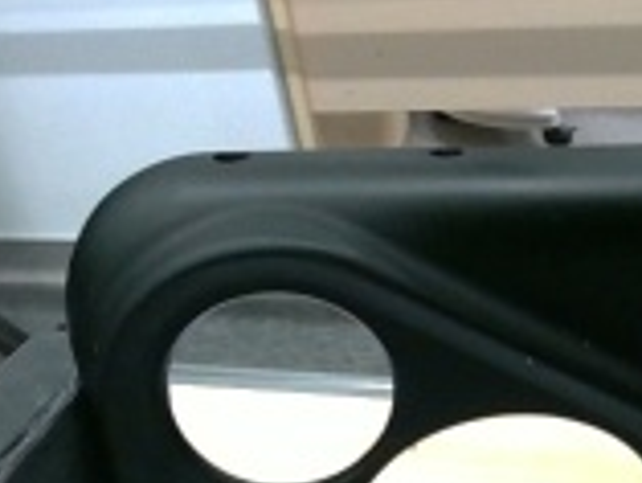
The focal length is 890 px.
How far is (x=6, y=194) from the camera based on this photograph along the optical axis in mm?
1795

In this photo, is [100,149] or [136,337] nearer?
[136,337]

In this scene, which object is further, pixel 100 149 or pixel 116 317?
pixel 100 149

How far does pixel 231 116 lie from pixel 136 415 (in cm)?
148.7

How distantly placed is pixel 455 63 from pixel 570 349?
136.8 centimetres

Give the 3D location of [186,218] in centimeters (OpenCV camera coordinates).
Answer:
(-1.0, -0.2, 7.3)

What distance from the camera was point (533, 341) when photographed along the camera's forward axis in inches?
2.82

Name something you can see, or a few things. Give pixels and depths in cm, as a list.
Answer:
- black phone case (537, 472): 41.5 cm

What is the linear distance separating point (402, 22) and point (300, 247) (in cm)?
136.6

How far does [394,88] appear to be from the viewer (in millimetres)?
1456

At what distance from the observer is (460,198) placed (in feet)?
0.23

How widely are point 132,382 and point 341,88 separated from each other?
1437mm

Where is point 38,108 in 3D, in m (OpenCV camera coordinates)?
(-0.487, -0.231, 1.653)

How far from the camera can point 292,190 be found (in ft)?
0.24

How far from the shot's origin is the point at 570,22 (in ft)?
4.26

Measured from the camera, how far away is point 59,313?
1746 millimetres

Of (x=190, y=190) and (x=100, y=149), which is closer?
(x=190, y=190)

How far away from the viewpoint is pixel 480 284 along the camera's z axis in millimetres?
72
